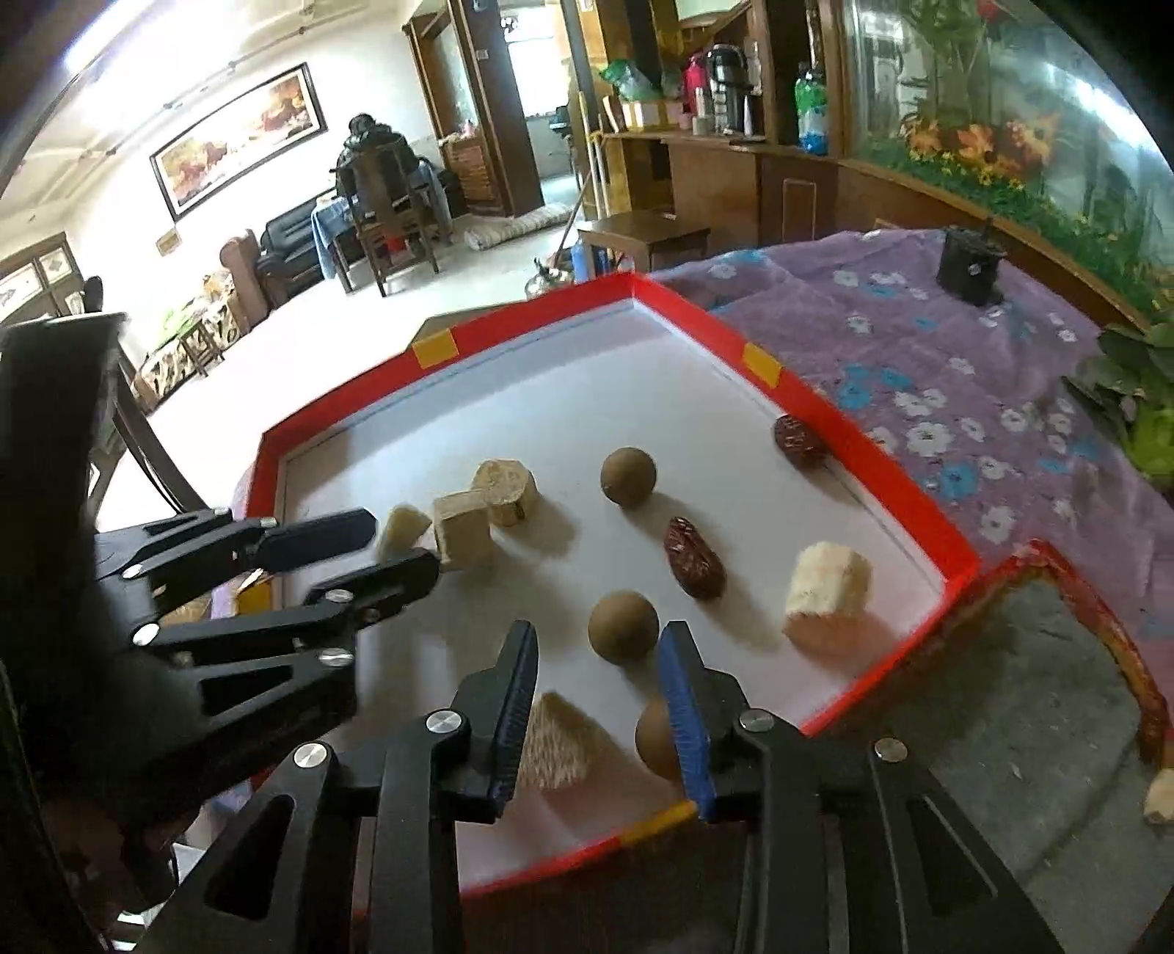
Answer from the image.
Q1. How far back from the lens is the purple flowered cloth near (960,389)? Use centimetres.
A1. I'd say 20.1 centimetres.

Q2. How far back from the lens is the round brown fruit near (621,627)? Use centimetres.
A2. I'd say 13.2 centimetres.

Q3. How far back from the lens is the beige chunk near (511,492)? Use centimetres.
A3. I'd say 17.3 centimetres.

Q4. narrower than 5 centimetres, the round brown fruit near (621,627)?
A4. yep

